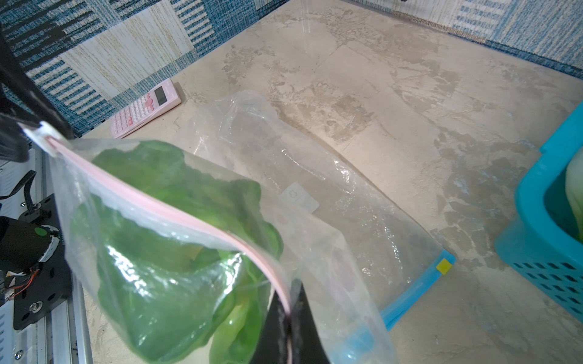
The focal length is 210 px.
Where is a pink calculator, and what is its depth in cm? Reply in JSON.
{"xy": [161, 99], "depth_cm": 43.2}
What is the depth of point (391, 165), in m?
0.283
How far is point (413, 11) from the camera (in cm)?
43.4
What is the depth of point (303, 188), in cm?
29.1
